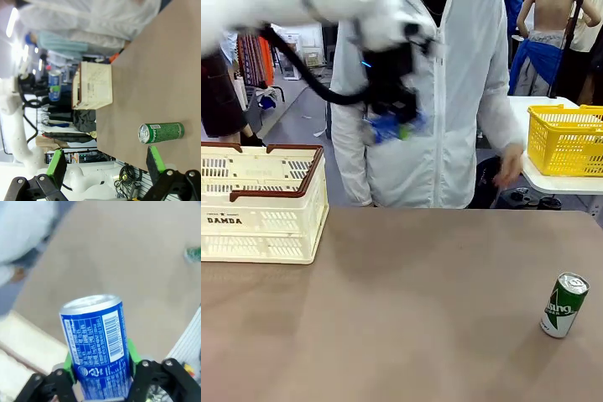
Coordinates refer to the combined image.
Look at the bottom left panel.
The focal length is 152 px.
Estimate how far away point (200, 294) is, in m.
0.472
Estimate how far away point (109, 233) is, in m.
0.438
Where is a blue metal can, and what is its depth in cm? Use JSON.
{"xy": [94, 339], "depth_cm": 10.3}
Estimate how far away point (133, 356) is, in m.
0.117
